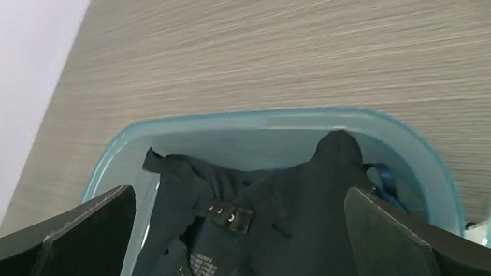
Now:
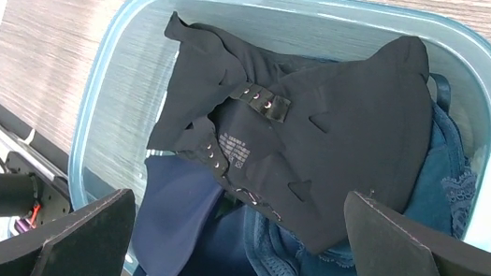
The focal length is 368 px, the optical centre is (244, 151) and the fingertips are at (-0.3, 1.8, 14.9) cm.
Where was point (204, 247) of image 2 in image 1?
out of view
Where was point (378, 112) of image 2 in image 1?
[329, 208]
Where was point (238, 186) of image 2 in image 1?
out of view
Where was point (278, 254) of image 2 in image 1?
out of view
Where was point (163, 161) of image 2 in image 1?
out of view
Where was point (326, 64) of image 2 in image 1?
[281, 171]
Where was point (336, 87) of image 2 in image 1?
[291, 191]
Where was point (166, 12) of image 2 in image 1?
[144, 151]
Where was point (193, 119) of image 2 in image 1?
[168, 244]
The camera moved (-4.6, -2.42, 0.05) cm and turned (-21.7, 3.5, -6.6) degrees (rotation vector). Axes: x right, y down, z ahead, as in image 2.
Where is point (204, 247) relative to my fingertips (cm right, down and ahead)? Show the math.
Same point in image 1: out of view, so can't triangulate
Depth by eye ~ 31.2 cm
Right of the camera = (x - centre x) * depth / focal length = (204 - 244) * 31.2 / 368 = -3.4 cm
Down from the camera = (y - centre y) * depth / focal length = (247 - 151) * 31.2 / 368 = 8.1 cm
From the fingertips = (right, down, depth) - fingertips = (-3.4, 8.1, 31.2) - (-0.3, 1.8, 14.9) = (-3.1, 6.3, 16.3) cm
Between the fingers? no
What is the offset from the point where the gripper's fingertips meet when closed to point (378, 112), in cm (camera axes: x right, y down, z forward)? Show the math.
Same point in image 1: (329, 208)
Lens distortion: small
With the camera's turn undone = (329, 208) rotated by (21.7, -3.5, 6.6) degrees = (307, 75)
Shift in x = 307 - 378 = -71 px
Pixels from centre = 307 - 244 = 63 px
Depth = (focal length * move right - pixels from centre * move ahead) / shift = (368 * (-4.6) - 63 * 0.05) / (-71) = (-1692.8 - 3.15) / (-71) = -1695.95 / (-71) = 23.9 cm
Right of the camera = (x - centre x) * depth / focal length = (378 - 244) * 23.9 / 368 = 8.7 cm
Down from the camera = (y - centre y) * depth / focal length = (112 - 151) * 23.9 / 368 = -2.5 cm
From the fingertips = (right, down, depth) - fingertips = (8.7, -2.5, 23.9) - (-0.3, 1.8, 14.9) = (9.0, -4.3, 9.0) cm
Between the fingers? no
